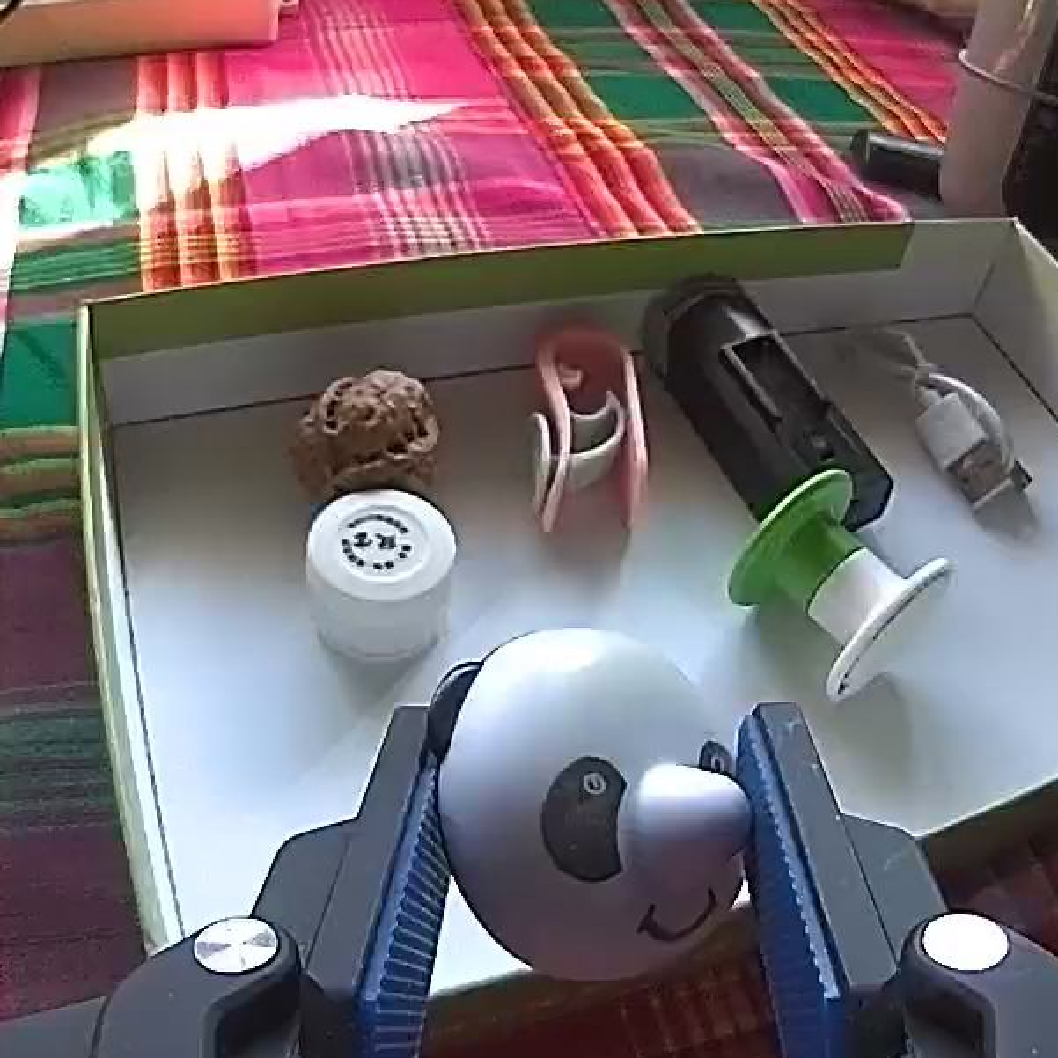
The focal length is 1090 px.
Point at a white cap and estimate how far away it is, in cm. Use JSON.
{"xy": [377, 573], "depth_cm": 18.6}
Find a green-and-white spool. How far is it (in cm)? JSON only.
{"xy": [830, 578], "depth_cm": 19.8}
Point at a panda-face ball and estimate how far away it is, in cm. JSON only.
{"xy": [581, 821], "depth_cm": 10.6}
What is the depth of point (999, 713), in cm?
21.0
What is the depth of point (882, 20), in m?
0.483
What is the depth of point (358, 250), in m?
0.279
